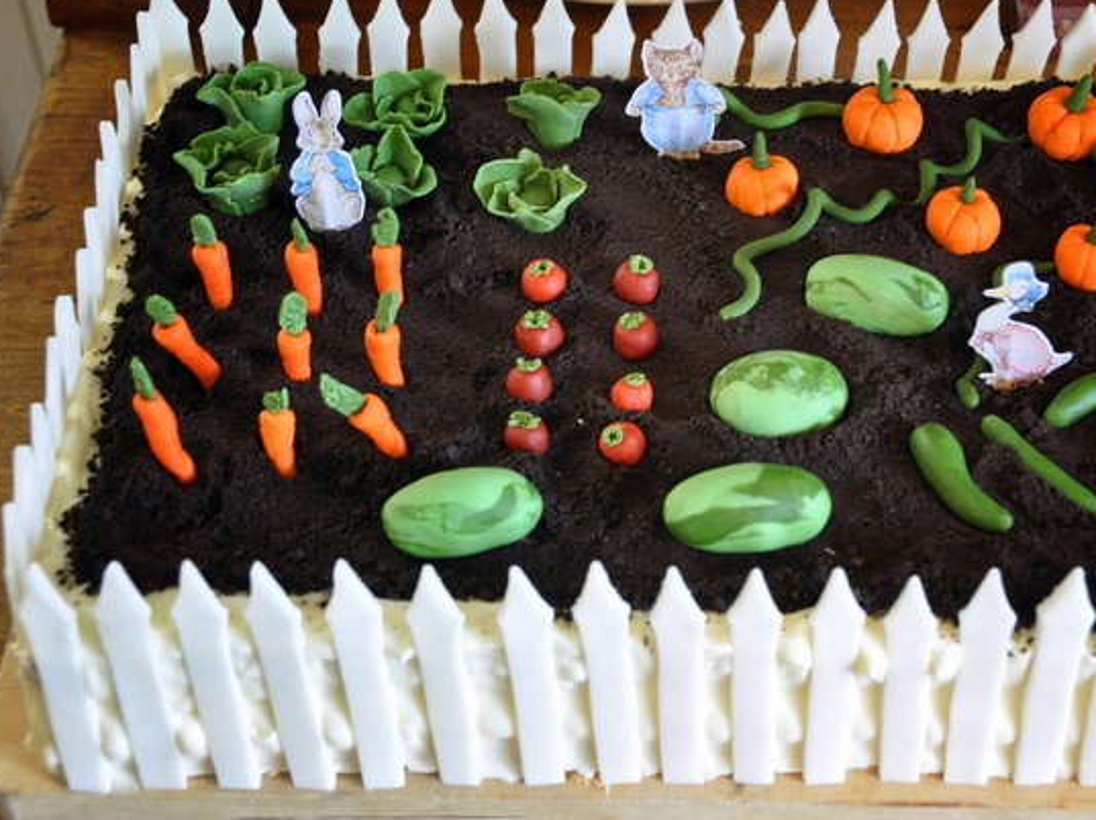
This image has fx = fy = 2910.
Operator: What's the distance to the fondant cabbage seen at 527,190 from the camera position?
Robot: Approximately 1080 millimetres
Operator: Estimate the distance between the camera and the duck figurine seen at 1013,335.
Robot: Approximately 999 millimetres
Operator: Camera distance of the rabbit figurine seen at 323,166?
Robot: Approximately 1044 millimetres
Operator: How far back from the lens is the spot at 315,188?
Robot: Approximately 1046 millimetres
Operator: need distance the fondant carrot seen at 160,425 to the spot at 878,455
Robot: Approximately 238 millimetres
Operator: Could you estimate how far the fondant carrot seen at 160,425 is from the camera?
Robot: Approximately 959 millimetres
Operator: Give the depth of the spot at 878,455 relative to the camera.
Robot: Approximately 974 millimetres
